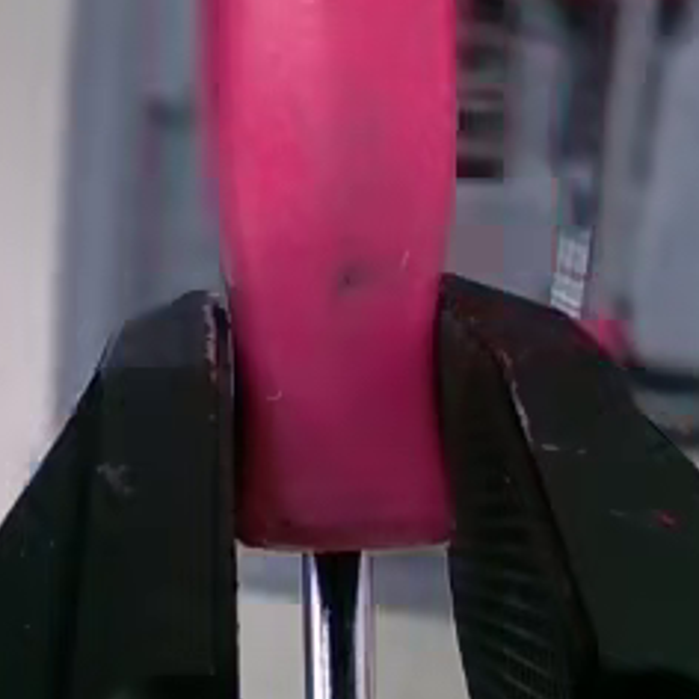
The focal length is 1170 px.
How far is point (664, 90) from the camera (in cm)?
15.3
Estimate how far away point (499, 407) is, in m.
0.07
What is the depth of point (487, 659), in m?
0.08
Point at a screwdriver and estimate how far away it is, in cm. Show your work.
Location: (324, 48)
Edge pixels: (220, 226), (448, 220)
Size in pixels = √((448 − 220)² + (226 − 220)²) = 228 px
Physical size ≈ 1.7 cm
Distance from the camera = focal length × physical size ÷ size in pixels = 1170 × 1.7 ÷ 228 = 8.7 cm
